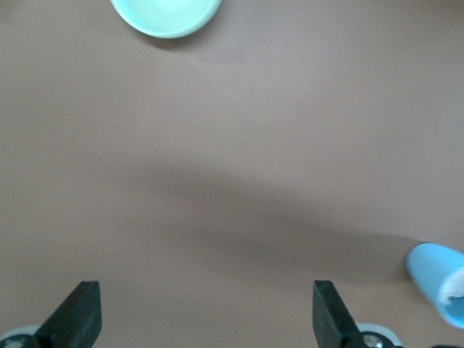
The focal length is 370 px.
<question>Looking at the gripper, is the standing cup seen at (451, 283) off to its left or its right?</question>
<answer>right</answer>
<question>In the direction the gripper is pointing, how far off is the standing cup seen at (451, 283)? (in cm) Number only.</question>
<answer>28.5</answer>
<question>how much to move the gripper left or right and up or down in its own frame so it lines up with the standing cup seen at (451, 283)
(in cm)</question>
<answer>right by 28.9, then down by 13.1</answer>
